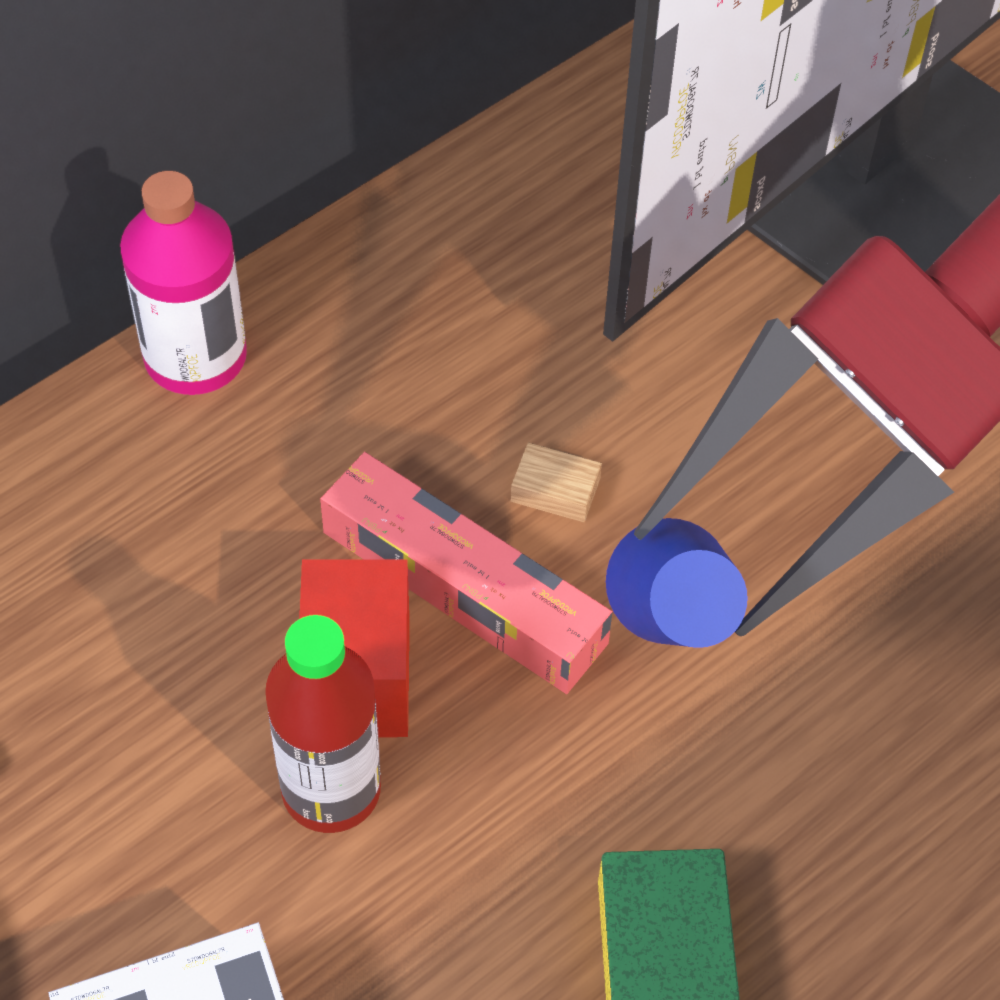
Which one's further back, the bottle located at (324, 728) or the block located at (556, 482)?
A. the bottle
B. the block
B
Depth difference? the box located at (468, 572) vs. the spot at pixel (924, 421).
A. 0.5 metres
B. 0.1 metres
C. 0.2 metres
C
How far back from the lens is the spot at pixel (886, 451)?
A. 1.4 metres
B. 2.7 metres
A
How far is the spot at pixel (143, 331) from where the picture was taken?
A. 1.4 metres
B. 2.4 metres
A
Of the two, the spot at pixel (526, 502) and the spot at pixel (88, 987), which one is farther back?
A. the spot at pixel (88, 987)
B. the spot at pixel (526, 502)
B
What's the range from the camera to the spot at pixel (417, 570)?
A. 0.3 metres
B. 1.3 metres
C. 0.6 metres
B
